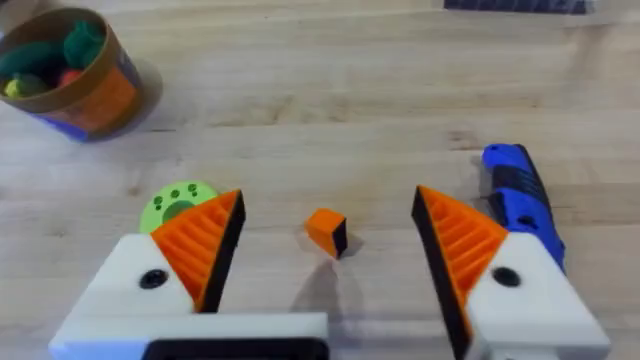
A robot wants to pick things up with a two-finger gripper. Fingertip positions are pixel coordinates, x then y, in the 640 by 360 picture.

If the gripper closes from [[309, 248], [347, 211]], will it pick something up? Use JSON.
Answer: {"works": true}

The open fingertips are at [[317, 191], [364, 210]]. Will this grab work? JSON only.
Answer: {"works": false, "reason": "misses"}

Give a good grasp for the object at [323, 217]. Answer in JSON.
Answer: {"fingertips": [[311, 246], [341, 209]]}

